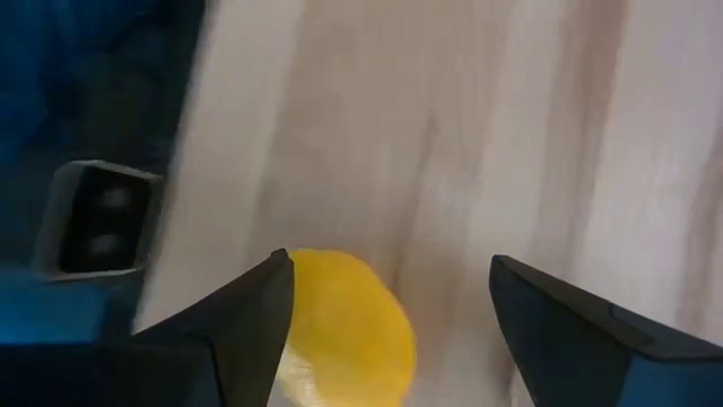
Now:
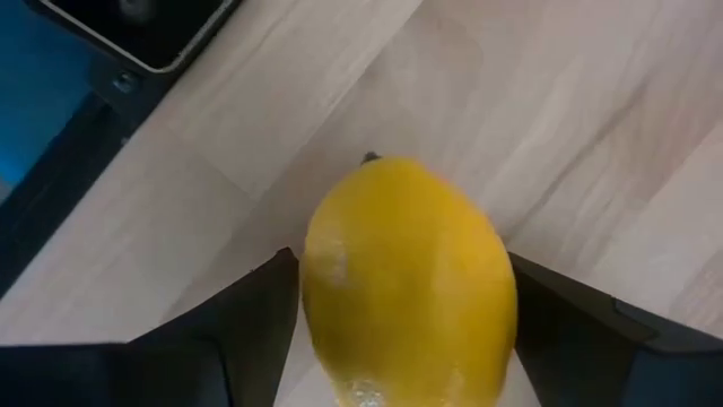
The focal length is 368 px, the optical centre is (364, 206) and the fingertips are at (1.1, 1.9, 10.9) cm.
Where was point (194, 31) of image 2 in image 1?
[138, 235]
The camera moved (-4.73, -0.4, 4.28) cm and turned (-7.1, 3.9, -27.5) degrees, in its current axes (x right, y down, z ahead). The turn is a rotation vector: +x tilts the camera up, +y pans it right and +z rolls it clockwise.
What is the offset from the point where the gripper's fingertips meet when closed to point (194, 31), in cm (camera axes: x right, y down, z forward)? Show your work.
Match in image 1: (138, 235)
Lens distortion: small
With the camera's turn undone = (138, 235) rotated by (7.1, -3.9, 27.5) degrees = (123, 71)
Shift in x = 123 - 194 = -71 px
Pixels from centre = 123 - 364 = -241 px
Depth = (focal length * move right - pixels from centre * move ahead) / shift = (368 * (-4.73) - (-241) * 4.28) / (-71) = (-1740.64 - (-1031.48)) / (-71) = -709.16 / (-71) = 10.0 cm
Right of the camera = (x - centre x) * depth / focal length = (194 - 364) * 10.0 / 368 = -4.6 cm
Down from the camera = (y - centre y) * depth / focal length = (31 - 206) * 10.0 / 368 = -4.8 cm
Offset = (right, down, depth) - fingertips = (-4.6, -4.8, 10.0) - (1.1, 1.9, 10.9) = (-5.7, -6.7, -0.9) cm
Between the fingers? no
